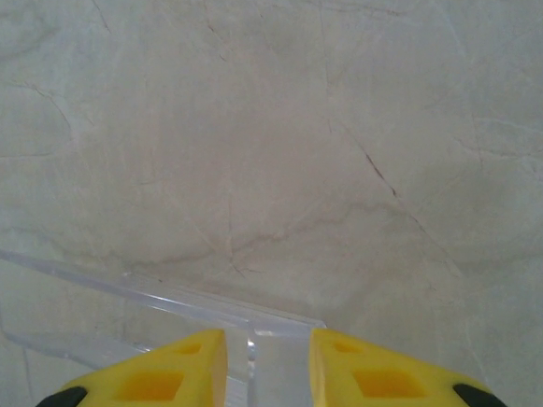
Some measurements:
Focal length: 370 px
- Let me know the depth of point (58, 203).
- roughly 199 millimeters
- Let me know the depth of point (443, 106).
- roughly 119 millimeters
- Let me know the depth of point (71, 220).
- roughly 195 millimeters
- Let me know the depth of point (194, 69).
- roughly 159 millimeters
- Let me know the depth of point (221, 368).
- roughly 84 millimeters
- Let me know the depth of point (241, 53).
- roughly 149 millimeters
